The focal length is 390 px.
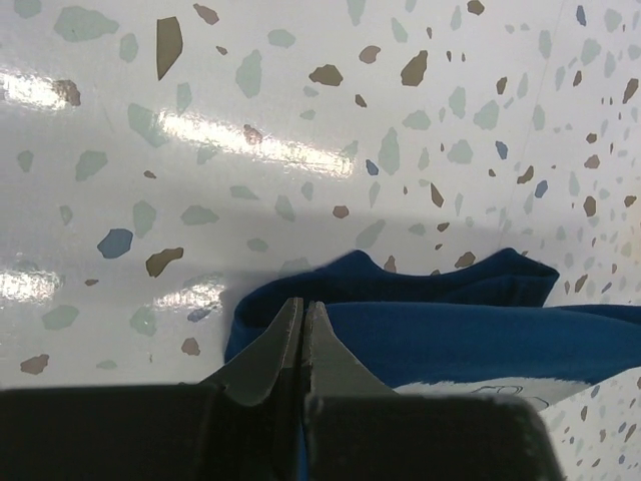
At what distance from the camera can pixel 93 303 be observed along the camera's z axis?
0.18 m

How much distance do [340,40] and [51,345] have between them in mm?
204

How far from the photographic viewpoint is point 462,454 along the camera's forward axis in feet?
0.10

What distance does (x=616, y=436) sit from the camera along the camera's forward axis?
450 mm

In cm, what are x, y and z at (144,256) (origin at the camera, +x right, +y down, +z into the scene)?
(-8.6, 0.6, 18.4)

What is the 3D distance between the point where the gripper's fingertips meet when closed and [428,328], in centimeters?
7.2

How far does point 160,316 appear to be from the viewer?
0.19 meters

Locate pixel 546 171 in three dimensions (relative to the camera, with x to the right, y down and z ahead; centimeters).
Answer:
(17.0, -5.6, 29.9)

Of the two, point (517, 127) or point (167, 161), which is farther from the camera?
point (517, 127)

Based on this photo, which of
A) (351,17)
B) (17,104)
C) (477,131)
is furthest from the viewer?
(477,131)

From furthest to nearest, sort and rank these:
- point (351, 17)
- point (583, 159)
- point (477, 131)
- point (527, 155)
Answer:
point (583, 159) → point (527, 155) → point (477, 131) → point (351, 17)

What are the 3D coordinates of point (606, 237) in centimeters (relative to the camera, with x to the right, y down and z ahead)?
(25.8, -0.5, 35.6)

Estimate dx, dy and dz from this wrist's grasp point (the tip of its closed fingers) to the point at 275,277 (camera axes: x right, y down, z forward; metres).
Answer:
(-0.020, -0.006, 0.068)

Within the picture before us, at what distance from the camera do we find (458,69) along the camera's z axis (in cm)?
24.2

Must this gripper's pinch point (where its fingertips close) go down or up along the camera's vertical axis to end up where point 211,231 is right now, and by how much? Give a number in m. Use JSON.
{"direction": "up", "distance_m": 0.030}

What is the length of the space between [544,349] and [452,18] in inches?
7.84

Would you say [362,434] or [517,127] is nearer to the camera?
[362,434]

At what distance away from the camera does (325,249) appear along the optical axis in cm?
22.6

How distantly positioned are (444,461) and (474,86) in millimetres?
265

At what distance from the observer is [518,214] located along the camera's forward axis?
0.968ft

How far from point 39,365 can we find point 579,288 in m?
0.40

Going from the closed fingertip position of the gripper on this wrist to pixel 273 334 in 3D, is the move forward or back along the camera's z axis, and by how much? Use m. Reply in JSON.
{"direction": "back", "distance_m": 0.043}

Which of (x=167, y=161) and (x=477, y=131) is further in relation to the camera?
(x=477, y=131)

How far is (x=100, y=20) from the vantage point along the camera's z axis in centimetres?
15.8

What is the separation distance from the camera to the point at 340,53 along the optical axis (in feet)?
0.68

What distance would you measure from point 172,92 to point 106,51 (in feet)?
0.10

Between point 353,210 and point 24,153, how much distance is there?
157 mm
